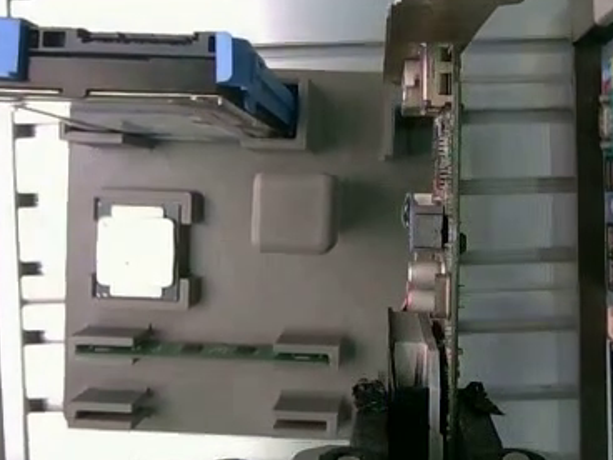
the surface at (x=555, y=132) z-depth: 35.7 centimetres
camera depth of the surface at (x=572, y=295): 36.0 centimetres
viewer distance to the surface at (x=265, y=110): 28.4 centimetres
